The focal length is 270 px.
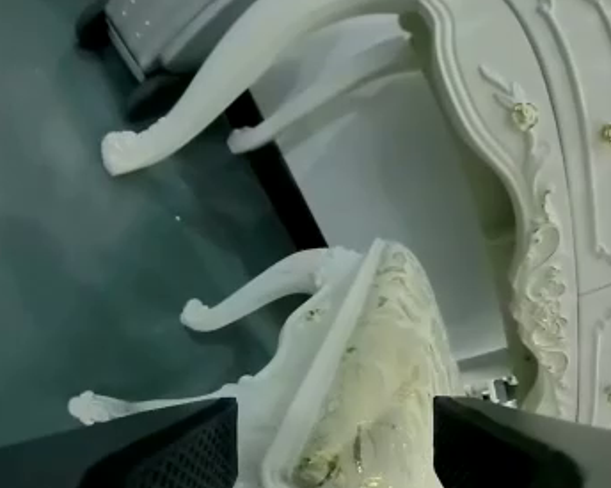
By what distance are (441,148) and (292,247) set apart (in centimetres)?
51.8

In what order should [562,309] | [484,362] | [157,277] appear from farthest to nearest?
[484,362], [157,277], [562,309]

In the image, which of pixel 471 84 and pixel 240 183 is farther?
pixel 240 183

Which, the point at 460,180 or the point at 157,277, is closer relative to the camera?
the point at 157,277

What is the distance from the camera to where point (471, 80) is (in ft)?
0.676

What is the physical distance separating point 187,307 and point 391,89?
677 mm

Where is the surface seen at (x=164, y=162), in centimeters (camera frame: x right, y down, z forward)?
(-30.3, -17.7, 54.7)

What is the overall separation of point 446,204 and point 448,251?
0.136 meters

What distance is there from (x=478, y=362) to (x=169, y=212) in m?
0.942

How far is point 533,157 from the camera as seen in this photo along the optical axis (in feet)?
0.689

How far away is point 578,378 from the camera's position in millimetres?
261

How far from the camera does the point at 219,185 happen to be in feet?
2.197

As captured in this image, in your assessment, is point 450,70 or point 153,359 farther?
point 153,359

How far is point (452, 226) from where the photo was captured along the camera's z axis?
2.203 ft

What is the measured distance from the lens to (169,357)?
1.402 ft

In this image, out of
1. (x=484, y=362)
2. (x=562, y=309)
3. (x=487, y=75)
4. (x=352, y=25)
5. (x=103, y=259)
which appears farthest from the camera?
(x=484, y=362)

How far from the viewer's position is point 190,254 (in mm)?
540

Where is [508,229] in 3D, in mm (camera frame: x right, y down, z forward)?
(432, -39, 481)

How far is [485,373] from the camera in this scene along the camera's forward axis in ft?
2.163

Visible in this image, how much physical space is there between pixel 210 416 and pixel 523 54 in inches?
13.48

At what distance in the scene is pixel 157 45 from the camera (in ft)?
1.266

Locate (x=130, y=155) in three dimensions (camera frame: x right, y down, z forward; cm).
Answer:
(-29.8, -15.4, 41.9)

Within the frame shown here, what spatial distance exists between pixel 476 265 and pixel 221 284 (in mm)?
687
